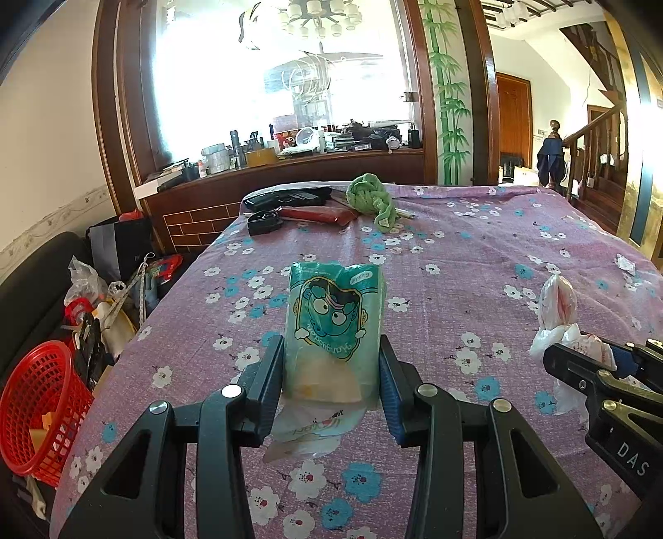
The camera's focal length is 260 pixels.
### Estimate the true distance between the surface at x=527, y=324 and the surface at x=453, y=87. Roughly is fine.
0.95 m

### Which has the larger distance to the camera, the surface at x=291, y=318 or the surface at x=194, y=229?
The surface at x=194, y=229

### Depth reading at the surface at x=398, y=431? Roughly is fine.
0.07 m

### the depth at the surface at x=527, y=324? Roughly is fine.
0.19 m

